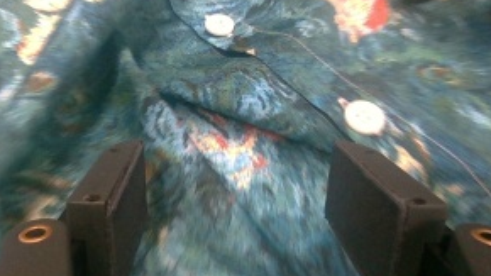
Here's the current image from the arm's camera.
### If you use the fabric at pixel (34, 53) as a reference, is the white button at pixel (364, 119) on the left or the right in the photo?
right

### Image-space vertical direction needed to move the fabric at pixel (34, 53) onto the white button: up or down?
down

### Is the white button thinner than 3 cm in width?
yes

